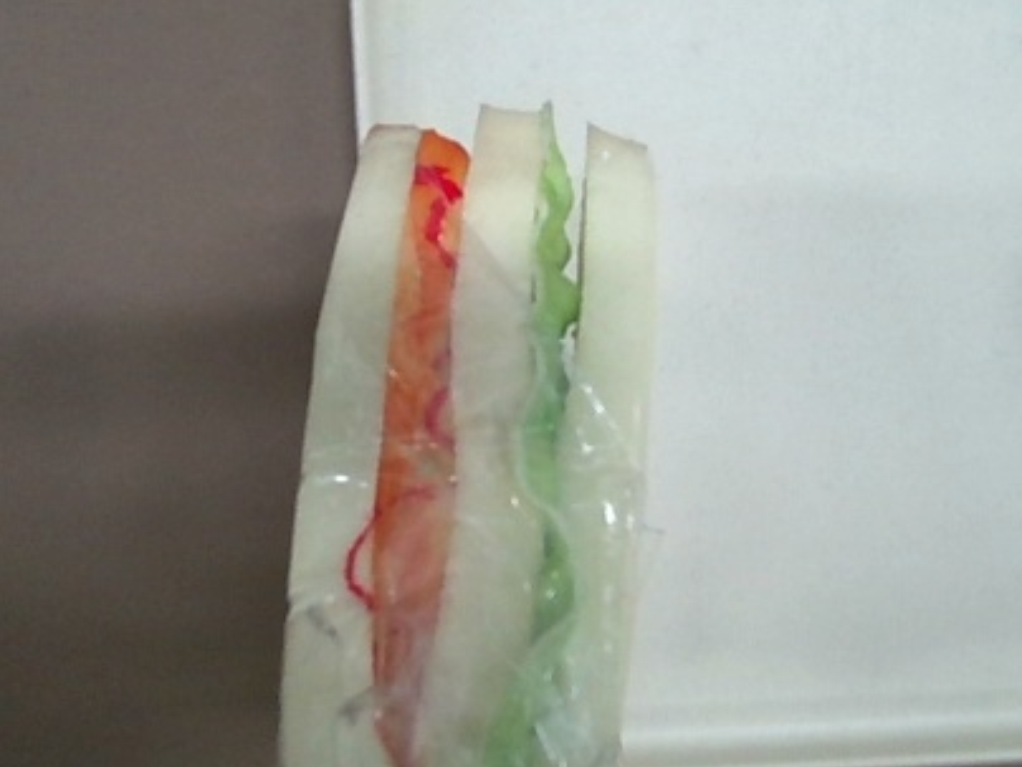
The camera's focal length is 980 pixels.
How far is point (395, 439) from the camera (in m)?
0.11
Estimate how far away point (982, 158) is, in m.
0.29
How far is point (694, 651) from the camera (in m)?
0.31
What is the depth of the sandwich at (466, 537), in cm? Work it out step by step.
Physical size ≈ 3.7 cm
Edge pixels: (296, 523), (636, 551)
Size in the image = √((636 - 296)² + (551 - 523)²) = 341 px
Depth = focal length × physical size / size in the image = 980 × 3.7 / 341 = 10.6 cm
